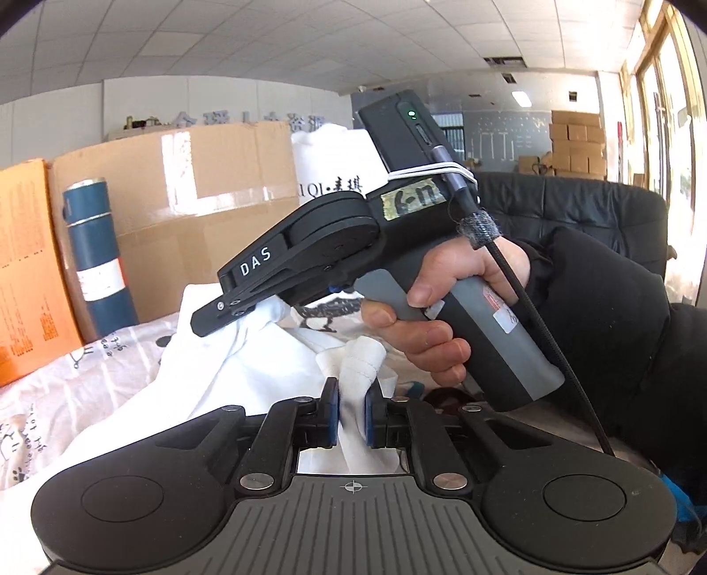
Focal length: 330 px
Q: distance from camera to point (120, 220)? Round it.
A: 36 cm
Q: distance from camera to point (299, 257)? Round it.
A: 14 cm
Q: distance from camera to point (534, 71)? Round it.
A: 349 cm
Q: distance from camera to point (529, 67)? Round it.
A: 336 cm
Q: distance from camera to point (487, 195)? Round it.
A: 147 cm
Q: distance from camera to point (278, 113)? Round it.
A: 438 cm
